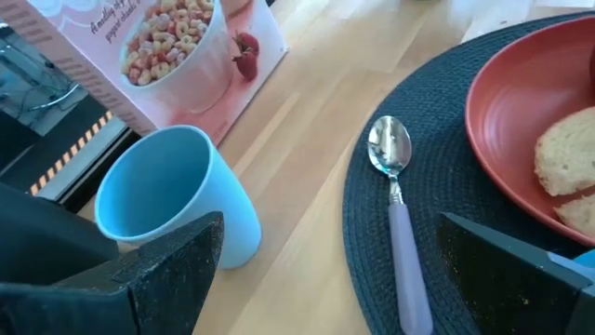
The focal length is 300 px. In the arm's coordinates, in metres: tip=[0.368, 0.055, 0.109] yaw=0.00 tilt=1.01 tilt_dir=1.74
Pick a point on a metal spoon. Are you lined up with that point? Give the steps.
Metal spoon: pixel (390, 163)
Spot straight below the gripper: (362, 300)
Gap right in the image ≈ 0.035 m
Gap up in the image ≈ 0.097 m
Image right, in the arm's axes = (cos(yaw), sin(yaw)) = (cos(0.00), sin(0.00)) = (1.000, 0.000)
Image up, in the arm's axes = (-sin(yaw), cos(yaw)) = (0.000, 1.000)
Move = gap right × image right + gap up × image up = 0.035 × (1.000, 0.000) + 0.097 × (0.000, 1.000) = (0.035, 0.097) m
Target = tip + move = (0.368, 0.055) + (0.035, 0.097) = (0.403, 0.152) m
Length of the move = √(0.035² + 0.097²) = 0.103 m
Lined up (within 0.02 m)? 0.103 ≥ 0.02, so no
